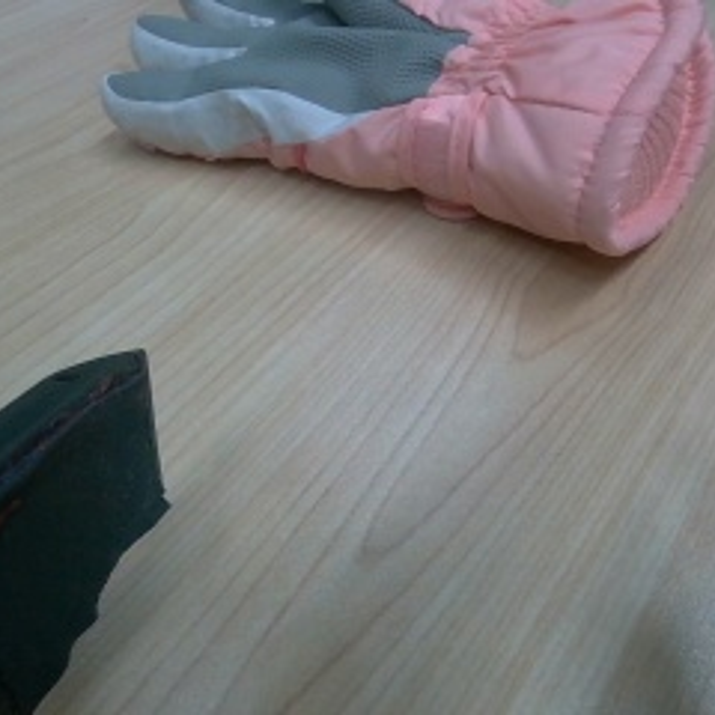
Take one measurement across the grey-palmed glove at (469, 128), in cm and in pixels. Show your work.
Real size ≈ 18.3 cm
Endpoints: (120, 128), (710, 128)
Size in the image = 710 - 120 = 590 px
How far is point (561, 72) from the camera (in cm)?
15.5
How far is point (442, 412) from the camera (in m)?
0.143
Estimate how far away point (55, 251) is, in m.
0.192
